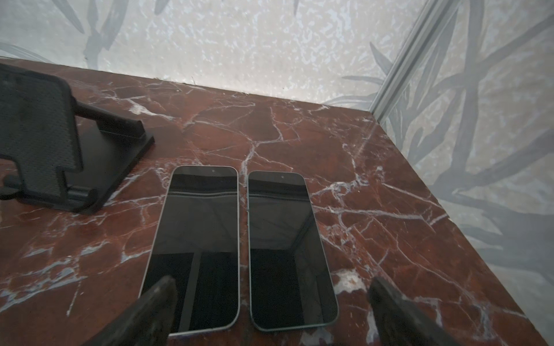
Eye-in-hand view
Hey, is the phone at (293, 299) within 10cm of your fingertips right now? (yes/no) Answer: Yes.
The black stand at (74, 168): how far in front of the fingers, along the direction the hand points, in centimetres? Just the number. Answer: 7.6
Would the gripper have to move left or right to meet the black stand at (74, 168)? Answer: left
